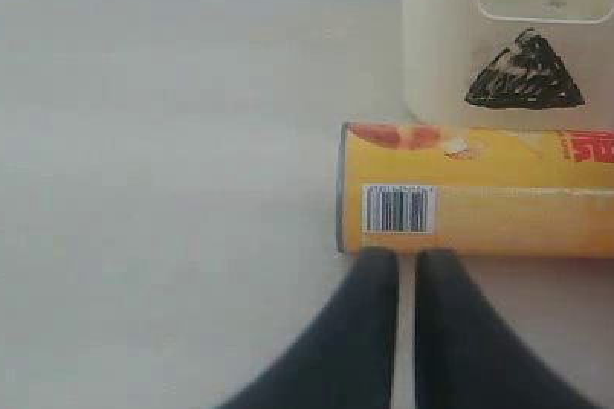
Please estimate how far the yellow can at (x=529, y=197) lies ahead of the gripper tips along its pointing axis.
8.1 inches

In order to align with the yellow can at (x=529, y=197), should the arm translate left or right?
right

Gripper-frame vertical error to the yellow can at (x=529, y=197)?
down: 3.0 inches

